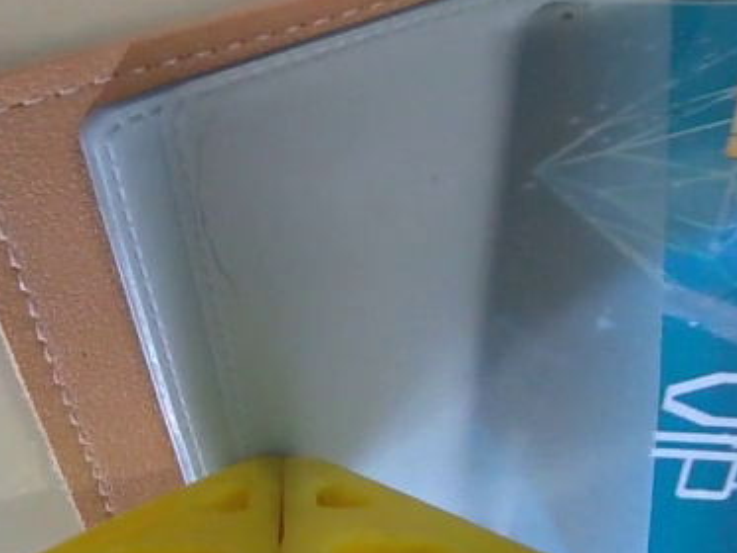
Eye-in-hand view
Operator: Depth reading at the surface at (360, 56)?
(A) 0.362 m
(B) 0.077 m
(C) 0.167 m
(D) 0.035 m
Robot: (B) 0.077 m
Operator: Along the viewing direction, how far away is the surface at (273, 508)?
(A) 0.030 m
(B) 0.079 m
(C) 0.049 m
Robot: (B) 0.079 m
Operator: I need to know which is nearer the camera, the surface at (402, 210) or the surface at (6, 133).
(A) the surface at (402, 210)
(B) the surface at (6, 133)
Robot: (B) the surface at (6, 133)
Operator: What's the depth of the surface at (680, 540) in this frame?
(A) 0.087 m
(B) 0.125 m
Robot: (B) 0.125 m
Operator: Any idea how far the surface at (325, 413) is from the surface at (680, 540)?
(A) 0.030 m
(B) 0.063 m
Robot: (B) 0.063 m
